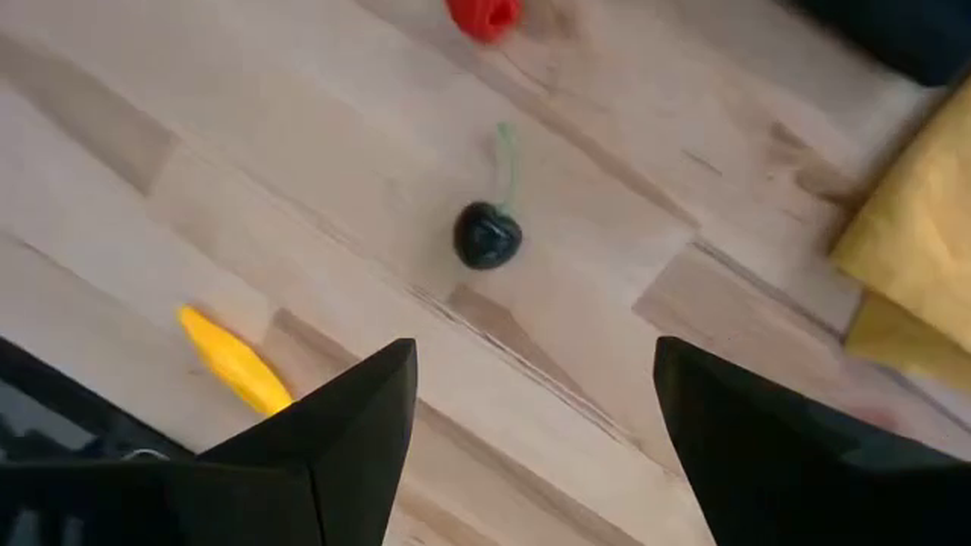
1. Where does the dark cherry at [487, 228] sit relative to the end effector, in its frame, along all three axes? Report lengths in centimetres. Count left and up and forward as positive.
1.4, 0.8, 7.8
